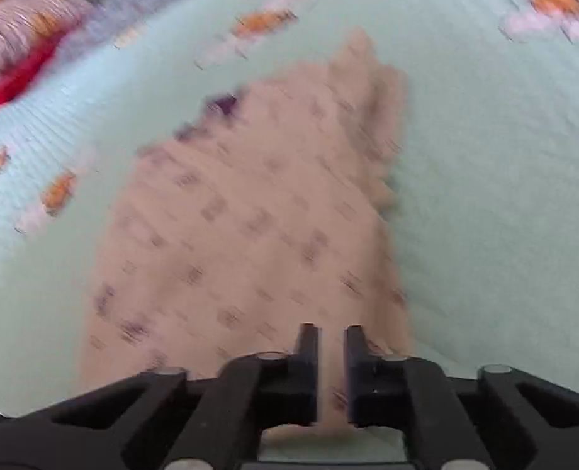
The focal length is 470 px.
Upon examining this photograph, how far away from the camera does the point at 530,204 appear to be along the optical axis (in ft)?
0.703

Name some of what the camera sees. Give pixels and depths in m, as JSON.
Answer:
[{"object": "garment", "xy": [252, 216], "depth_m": 0.262}]

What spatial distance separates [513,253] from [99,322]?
0.783 ft

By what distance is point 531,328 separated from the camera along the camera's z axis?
6.89 inches

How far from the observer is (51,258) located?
0.406 meters

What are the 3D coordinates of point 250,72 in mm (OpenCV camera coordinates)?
(-43, -169, 470)

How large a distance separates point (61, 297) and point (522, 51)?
40.9 centimetres

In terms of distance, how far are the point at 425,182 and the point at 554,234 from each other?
82 millimetres

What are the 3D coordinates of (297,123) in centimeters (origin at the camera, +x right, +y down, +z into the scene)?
(0.5, -7.3, 30.4)

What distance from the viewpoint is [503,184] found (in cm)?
23.1

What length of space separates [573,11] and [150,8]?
1.013 m

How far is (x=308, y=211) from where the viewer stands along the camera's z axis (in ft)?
0.796

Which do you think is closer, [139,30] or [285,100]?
[285,100]

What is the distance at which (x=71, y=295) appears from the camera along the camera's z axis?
348 mm

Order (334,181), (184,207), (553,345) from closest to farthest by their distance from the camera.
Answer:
(553,345)
(334,181)
(184,207)

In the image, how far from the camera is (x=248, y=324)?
21.4 centimetres

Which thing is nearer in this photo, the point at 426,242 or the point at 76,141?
the point at 426,242

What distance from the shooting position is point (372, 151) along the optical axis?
280mm
